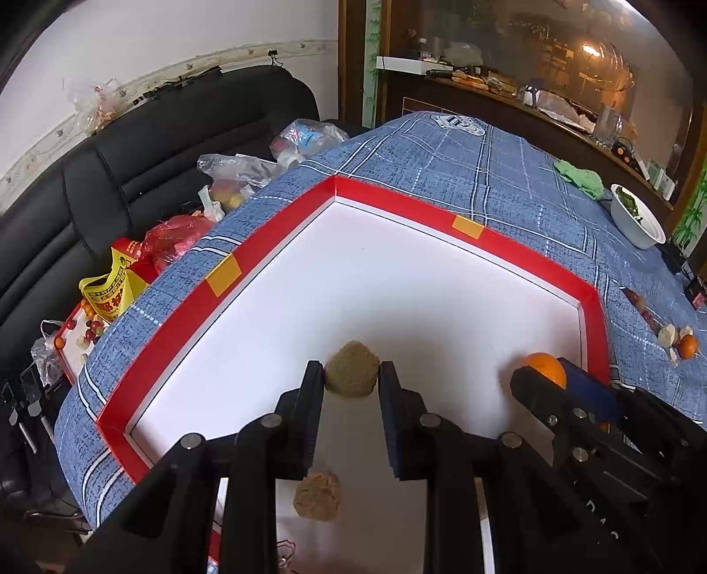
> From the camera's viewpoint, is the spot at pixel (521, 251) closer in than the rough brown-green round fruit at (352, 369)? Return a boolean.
false
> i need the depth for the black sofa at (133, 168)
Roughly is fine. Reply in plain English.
The black sofa at (133, 168) is at a depth of 22 inches.
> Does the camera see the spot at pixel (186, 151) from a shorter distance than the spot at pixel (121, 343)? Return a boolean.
false
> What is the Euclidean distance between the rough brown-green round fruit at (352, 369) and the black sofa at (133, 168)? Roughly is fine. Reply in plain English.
The distance separating the rough brown-green round fruit at (352, 369) and the black sofa at (133, 168) is roughly 36 inches.
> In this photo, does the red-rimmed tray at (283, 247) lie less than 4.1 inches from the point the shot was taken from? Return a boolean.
false
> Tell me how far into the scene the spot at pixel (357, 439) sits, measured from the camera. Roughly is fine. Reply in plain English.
In this image, the depth of the spot at pixel (357, 439) is roughly 5 inches.
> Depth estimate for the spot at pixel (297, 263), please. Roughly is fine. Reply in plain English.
As far as I can tell, the spot at pixel (297, 263) is 7 inches from the camera.
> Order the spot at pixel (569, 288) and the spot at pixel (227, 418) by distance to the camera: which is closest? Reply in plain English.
Between the spot at pixel (569, 288) and the spot at pixel (227, 418), the lens is nearest to the spot at pixel (227, 418).
